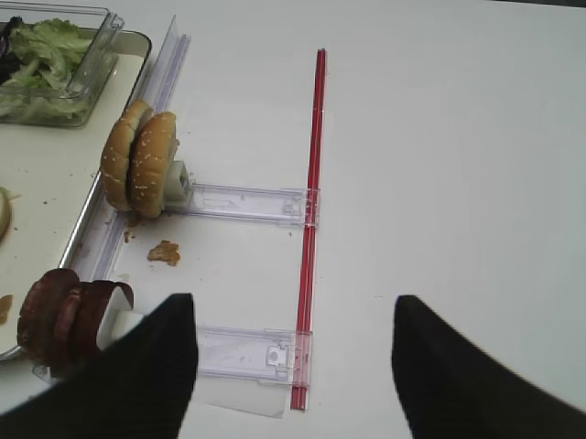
What's the actual width across the brown crumb @ (164, 251)?
(A) 1.4 cm (B) 4.5 cm (C) 7.9 cm (D) 2.5 cm
D
Identify the one closer to the camera: the brown crumb @ (164, 251) or the meat patties @ (63, 315).
(A) the meat patties (B) the brown crumb
A
